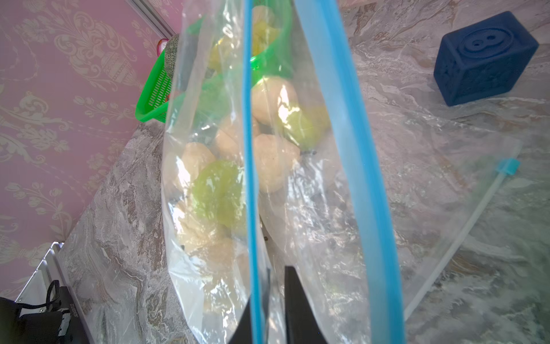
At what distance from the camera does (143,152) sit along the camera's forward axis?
1.804ft

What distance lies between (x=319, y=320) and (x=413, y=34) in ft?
1.27

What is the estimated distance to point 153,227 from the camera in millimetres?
392

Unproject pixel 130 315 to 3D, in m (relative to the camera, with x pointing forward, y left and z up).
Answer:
(0.325, 0.245, -0.231)

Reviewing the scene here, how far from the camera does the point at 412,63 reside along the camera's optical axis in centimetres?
27.5

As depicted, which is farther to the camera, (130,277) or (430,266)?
(130,277)

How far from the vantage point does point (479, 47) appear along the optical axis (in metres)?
0.19

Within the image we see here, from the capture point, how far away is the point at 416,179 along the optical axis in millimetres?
215

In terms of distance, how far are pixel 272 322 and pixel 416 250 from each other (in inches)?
6.52

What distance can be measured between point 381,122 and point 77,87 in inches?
31.56

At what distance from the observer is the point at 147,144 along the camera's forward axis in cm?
55.6

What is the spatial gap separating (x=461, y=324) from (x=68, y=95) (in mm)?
901

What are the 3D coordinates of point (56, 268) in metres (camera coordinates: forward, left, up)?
(0.507, 0.577, -0.245)

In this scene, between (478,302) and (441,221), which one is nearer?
(478,302)

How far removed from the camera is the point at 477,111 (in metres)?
0.21

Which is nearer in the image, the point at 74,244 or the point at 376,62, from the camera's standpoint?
the point at 376,62

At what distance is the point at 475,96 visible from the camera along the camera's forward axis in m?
0.21
